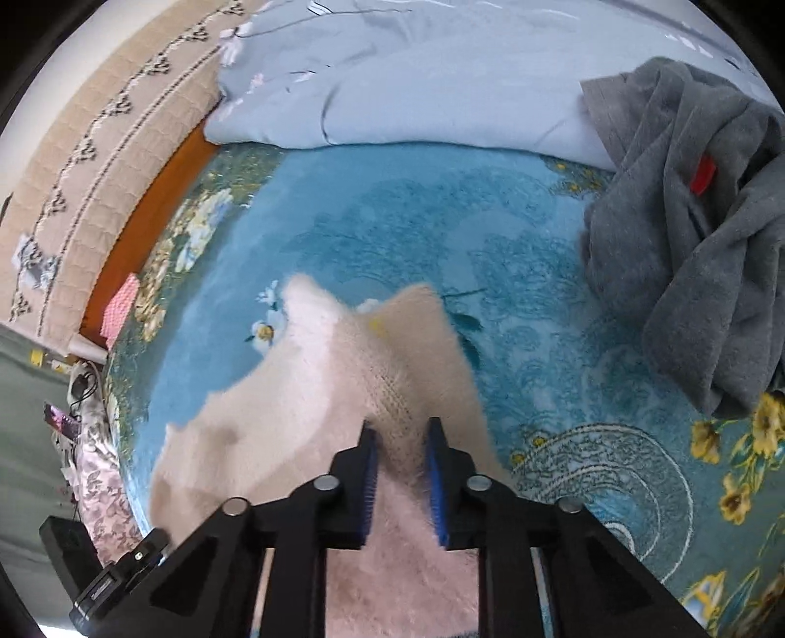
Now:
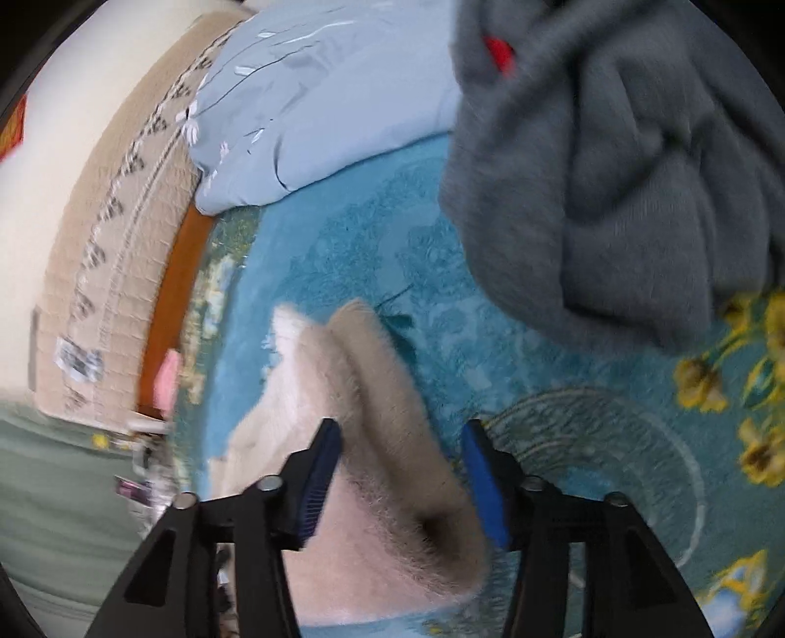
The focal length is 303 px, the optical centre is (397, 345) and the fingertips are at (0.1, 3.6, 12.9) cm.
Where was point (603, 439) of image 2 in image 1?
[636, 470]
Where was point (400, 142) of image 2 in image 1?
[485, 143]
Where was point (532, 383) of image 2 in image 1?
[591, 414]
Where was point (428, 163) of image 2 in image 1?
[514, 176]
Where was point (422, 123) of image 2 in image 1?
[520, 138]
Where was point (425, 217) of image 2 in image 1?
[506, 227]
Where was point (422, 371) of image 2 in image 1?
[485, 378]
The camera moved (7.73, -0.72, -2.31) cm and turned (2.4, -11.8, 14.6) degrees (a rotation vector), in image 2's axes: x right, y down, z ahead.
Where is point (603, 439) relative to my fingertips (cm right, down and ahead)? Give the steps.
Same point in image 1: (636, 470)
Lens distortion: too large to triangulate
Estimated depth ≈ 11.0 cm
Right of the camera ≈ 9.4 cm
Down from the camera ≈ 4.3 cm
Offset = (right, down, depth) - fingertips = (9.4, 4.3, 11.0) - (0.1, 3.6, 12.9) = (9.3, 0.7, -1.9) cm
Between the fingers? no
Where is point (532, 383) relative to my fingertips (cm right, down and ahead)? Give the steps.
Same point in image 1: (591, 414)
Lens distortion: too large to triangulate
Estimated depth ≈ 14.0 cm
Right of the camera ≈ 6.7 cm
Down from the camera ≈ 1.9 cm
Offset = (right, down, depth) - fingertips = (6.7, 1.9, 14.0) - (0.1, 3.6, 12.9) = (6.6, -1.7, 1.1) cm
Between the fingers? no
